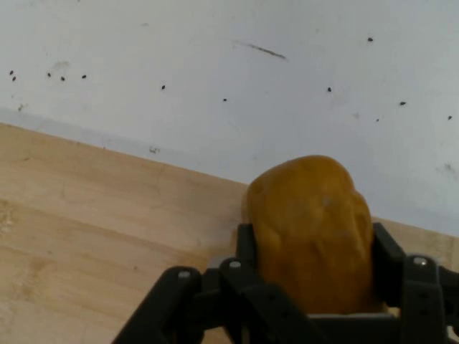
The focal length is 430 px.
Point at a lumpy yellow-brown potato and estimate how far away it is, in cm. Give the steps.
Pixel: (315, 223)
Opposite edges: (256, 247), (372, 229)
Apparent size = sqrt((372 - 256)**2 + (247 - 229)**2) = 117 px
True size ~ 4.3 cm
Distance from the camera = focal length * true size / apparent size = 430 * 4.3 / 117 = 15.8 cm
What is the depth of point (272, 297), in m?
0.110
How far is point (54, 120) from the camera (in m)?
0.294
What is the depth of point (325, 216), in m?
0.158
